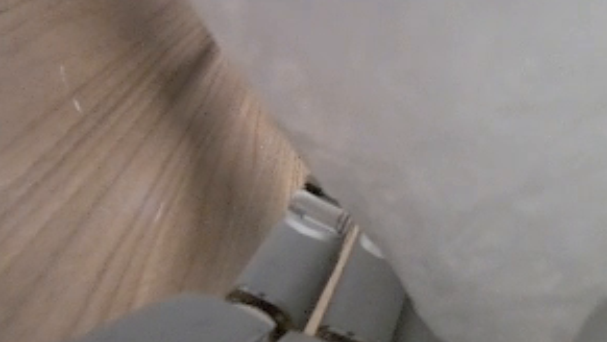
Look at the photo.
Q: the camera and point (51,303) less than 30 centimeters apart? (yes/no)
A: yes
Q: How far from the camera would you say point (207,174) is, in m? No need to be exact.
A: around 0.31 meters
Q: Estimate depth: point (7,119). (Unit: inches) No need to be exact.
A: around 9 inches
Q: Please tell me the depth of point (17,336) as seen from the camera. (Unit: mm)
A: around 164 millimeters
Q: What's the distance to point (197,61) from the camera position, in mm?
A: around 390 millimeters
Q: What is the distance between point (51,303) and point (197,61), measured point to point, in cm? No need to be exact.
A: around 24 centimeters
